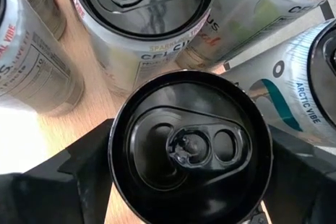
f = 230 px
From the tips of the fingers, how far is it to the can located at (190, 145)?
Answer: 1.2 in
